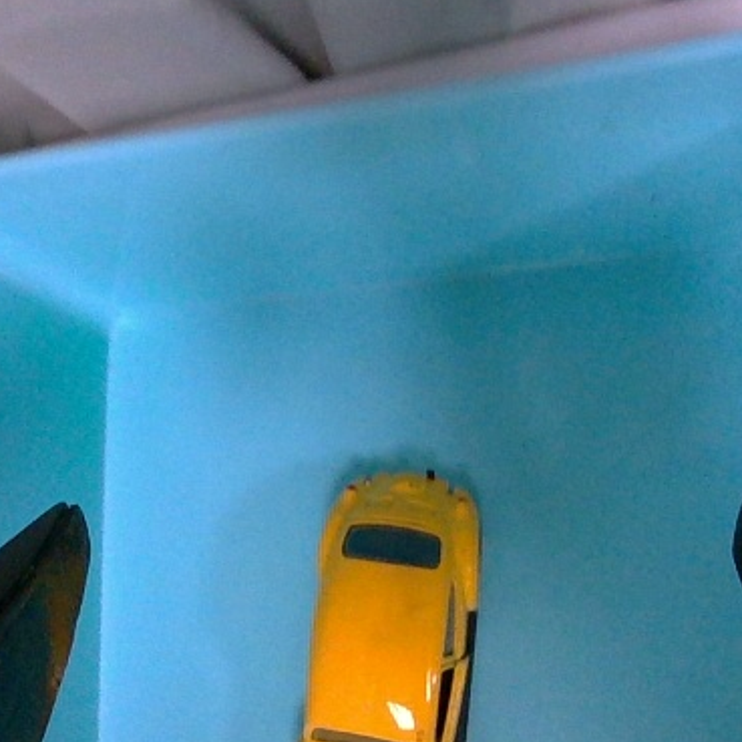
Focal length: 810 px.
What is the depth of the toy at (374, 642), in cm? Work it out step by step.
Physical size ~ 4.4 cm
Edges: (313, 637), (473, 650)
Size in pixels = sqrt((473 - 313)**2 + (650 - 637)**2) = 161 px
Distance from the camera = focal length * physical size / size in pixels = 810 * 4.4 / 161 = 22.1 cm
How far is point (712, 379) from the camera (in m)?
0.240
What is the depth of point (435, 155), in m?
0.187
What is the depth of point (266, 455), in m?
0.268
